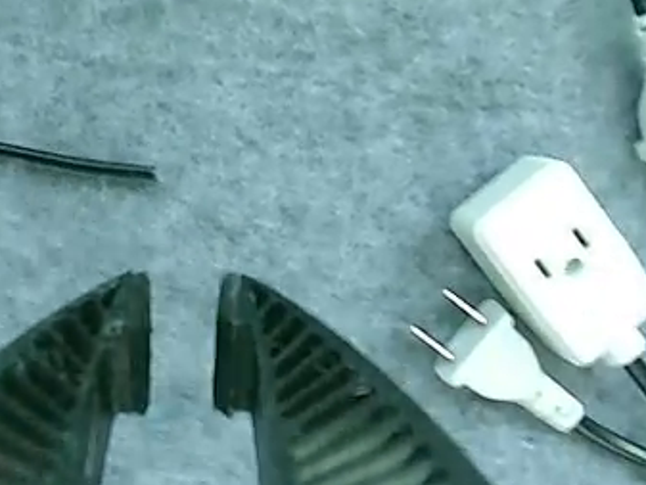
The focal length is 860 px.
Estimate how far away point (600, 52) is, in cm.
23.2
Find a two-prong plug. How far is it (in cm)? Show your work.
Location: (487, 359)
Edge pixels: (469, 390), (528, 343)
Apparent span = √((528 − 469)² + (390 − 343)²) = 75 px
Actual span ≈ 1.9 cm
Depth = focal length × actual span / apparent span = 860 × 1.9 / 75 = 21.8 cm
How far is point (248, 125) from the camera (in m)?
0.23
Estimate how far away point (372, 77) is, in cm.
23.0
